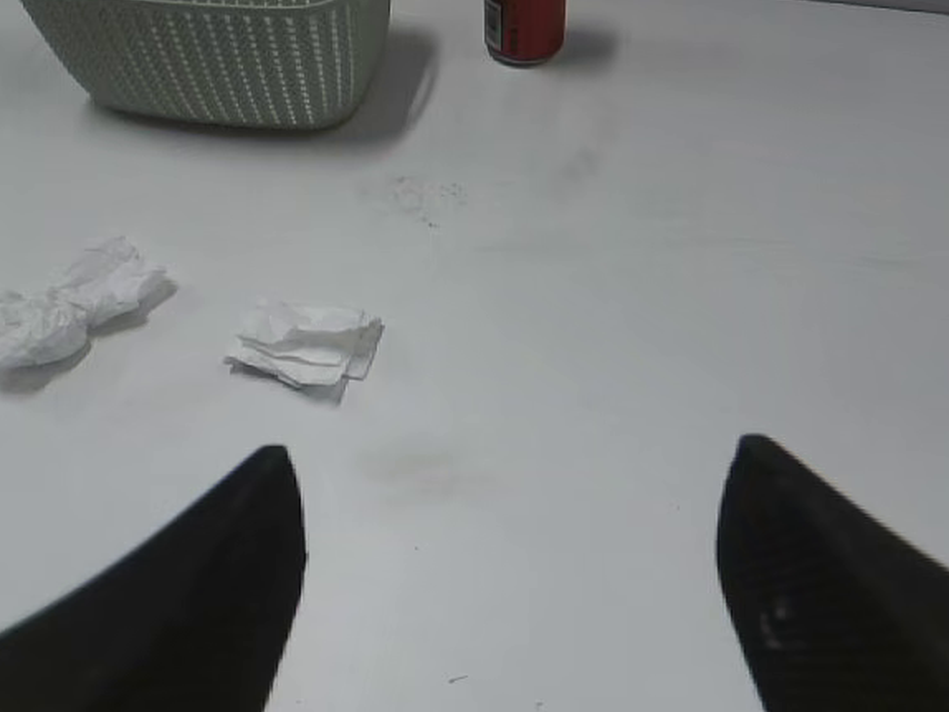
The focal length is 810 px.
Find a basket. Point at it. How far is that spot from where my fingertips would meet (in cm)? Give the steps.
Where the fingertips would meet: pixel (516, 508), depth ~ 12.1 cm
Basket: pixel (209, 47), depth ~ 36.9 cm
Forward = object depth - fingertip depth = 36.9 - 12.1 = 24.8 cm
Right of the fingertips ~ -14.1 cm
Down from the fingertips ~ -15.7 cm
Total distance = sqrt(forward**2 + right**2 + down**2) = sqrt(24.8**2 + (-14.1)**2 + (-15.7)**2) = 32.6 cm
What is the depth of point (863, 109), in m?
0.42
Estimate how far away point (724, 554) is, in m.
0.12
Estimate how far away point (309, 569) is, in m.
0.28
